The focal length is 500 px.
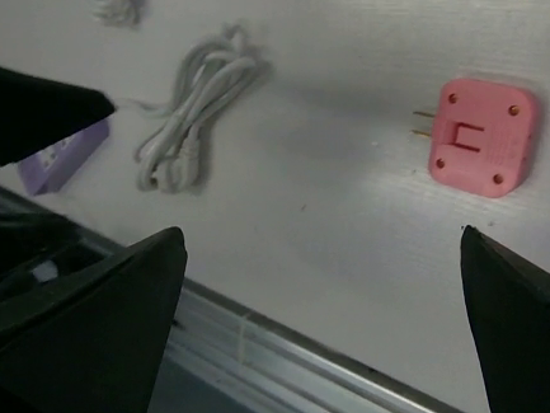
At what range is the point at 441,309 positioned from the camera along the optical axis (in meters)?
0.332

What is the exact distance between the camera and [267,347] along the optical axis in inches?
17.92

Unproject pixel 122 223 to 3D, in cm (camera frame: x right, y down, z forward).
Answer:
(-16.3, 1.7, 56.6)

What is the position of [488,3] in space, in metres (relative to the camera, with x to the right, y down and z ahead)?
(0.122, -0.117, 0.268)

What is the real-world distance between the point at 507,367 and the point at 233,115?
1.142ft

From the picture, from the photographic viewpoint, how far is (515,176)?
0.264 metres

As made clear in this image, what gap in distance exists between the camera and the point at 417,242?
333 millimetres

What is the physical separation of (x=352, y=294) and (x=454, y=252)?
3.66 inches

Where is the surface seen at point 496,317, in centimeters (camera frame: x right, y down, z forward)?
(5.0, 2.5, 10.9)

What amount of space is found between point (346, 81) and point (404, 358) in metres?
0.204

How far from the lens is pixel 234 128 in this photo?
424 mm

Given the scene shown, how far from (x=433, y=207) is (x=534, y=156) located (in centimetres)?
7.3

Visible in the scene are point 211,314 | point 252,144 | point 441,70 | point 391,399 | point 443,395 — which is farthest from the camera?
point 211,314

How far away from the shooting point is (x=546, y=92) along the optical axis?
0.258 meters

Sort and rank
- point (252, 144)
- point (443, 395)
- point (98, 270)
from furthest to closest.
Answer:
1. point (252, 144)
2. point (443, 395)
3. point (98, 270)

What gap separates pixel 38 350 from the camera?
8.5cm

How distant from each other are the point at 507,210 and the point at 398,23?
0.136 metres

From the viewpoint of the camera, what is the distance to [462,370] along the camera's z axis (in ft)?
1.087

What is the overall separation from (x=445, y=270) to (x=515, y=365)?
0.235 metres

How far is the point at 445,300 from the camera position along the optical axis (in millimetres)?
328

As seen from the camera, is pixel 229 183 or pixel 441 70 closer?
pixel 441 70

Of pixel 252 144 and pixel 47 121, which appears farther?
pixel 252 144
